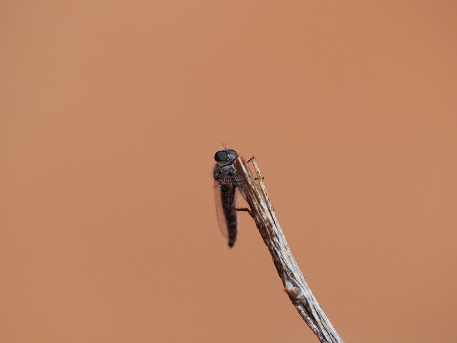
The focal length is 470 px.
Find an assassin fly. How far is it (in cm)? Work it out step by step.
Location: (226, 193)
Endpoints: (224, 149), (230, 246)
Size in pixels = sqrt((230 - 224)**2 + (246 - 149)**2) = 97 px
Real size ~ 1.2 cm
Distance = focal length * real size / size in pixels = 470 * 1.2 / 97 = 5.8 cm
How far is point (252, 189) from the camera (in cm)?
4.2
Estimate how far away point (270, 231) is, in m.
0.041
